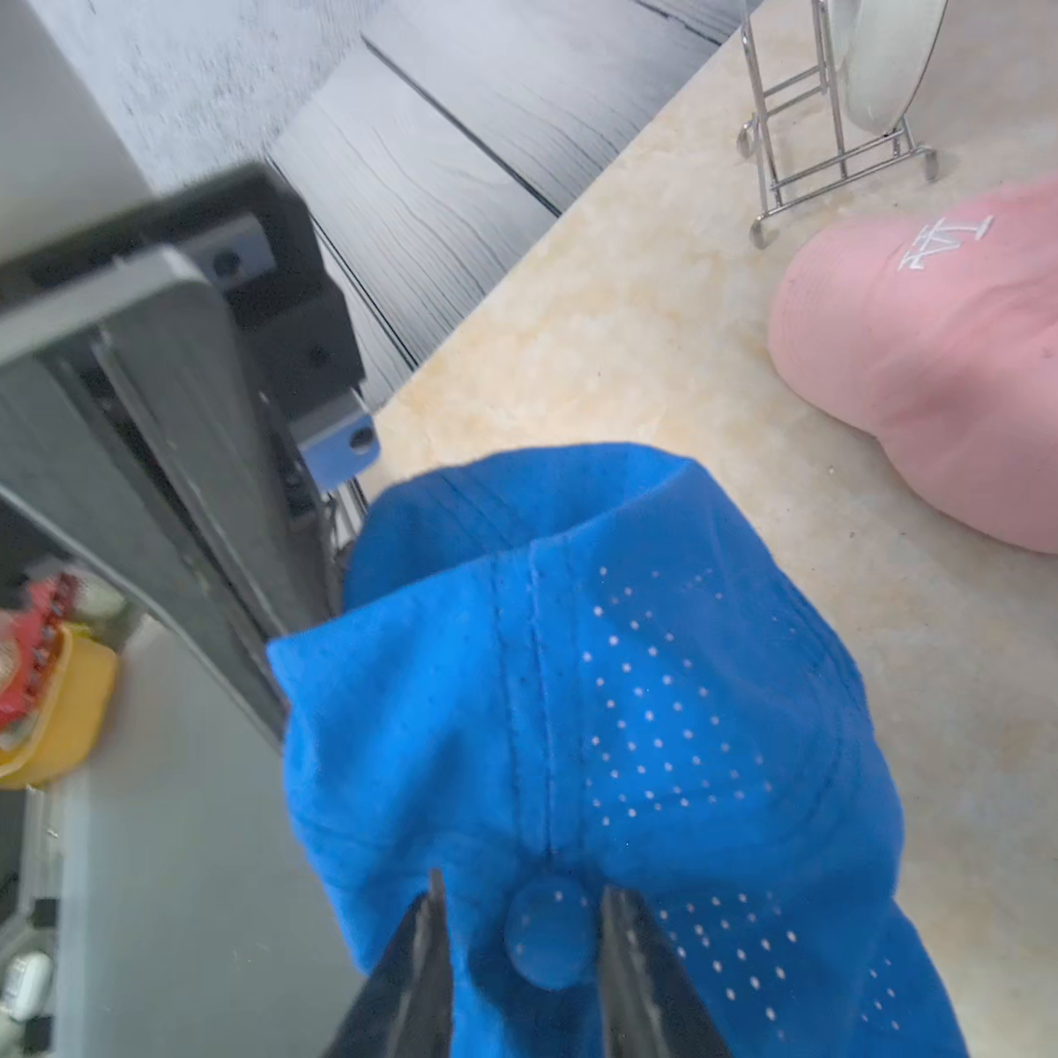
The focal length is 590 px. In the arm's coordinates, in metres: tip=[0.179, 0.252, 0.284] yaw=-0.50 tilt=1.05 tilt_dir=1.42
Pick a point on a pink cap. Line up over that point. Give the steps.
Pink cap: at (1049, 367)
Spot straight below the gripper: (531, 901)
Offset right in the image ≈ 0.153 m
Offset up in the image ≈ 0.200 m
Image right, in the arm's axes = (cos(yaw), sin(yaw)) = (cos(-0.50), sin(-0.50)) = (0.878, -0.479)
Image up, in the arm's axes = (-sin(yaw), cos(yaw)) = (0.479, 0.878)
Move = offset right × image right + offset up × image up = 0.153 × (0.878, -0.479) + 0.200 × (0.479, 0.878) = (0.230, 0.102) m
Target = tip + move = (0.179, 0.252) + (0.230, 0.102) = (0.409, 0.354) m
Distance to move = √(0.230² + 0.102²) = 0.252 m
Already lined up (within 0.02 m)? 0.252 ≥ 0.02, so no
